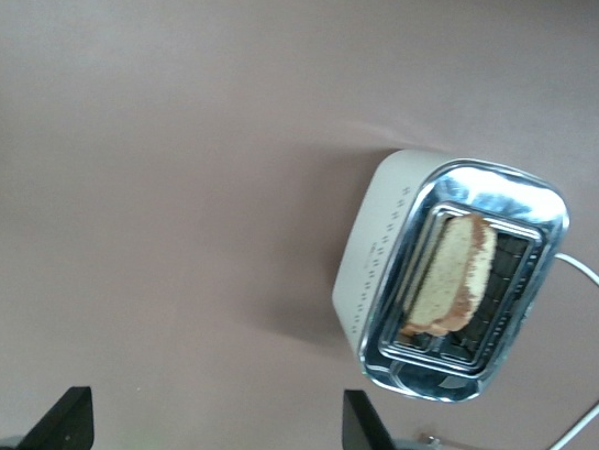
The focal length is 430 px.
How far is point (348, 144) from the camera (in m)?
0.550
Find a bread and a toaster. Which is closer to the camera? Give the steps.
Bread: pixel (451, 272), depth ≈ 36.2 cm
Toaster: pixel (379, 254), depth ≈ 44.0 cm
Compare the depths: 36.2 < 44.0
Closer to the camera: bread
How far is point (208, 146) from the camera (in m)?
0.553
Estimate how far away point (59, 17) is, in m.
0.512
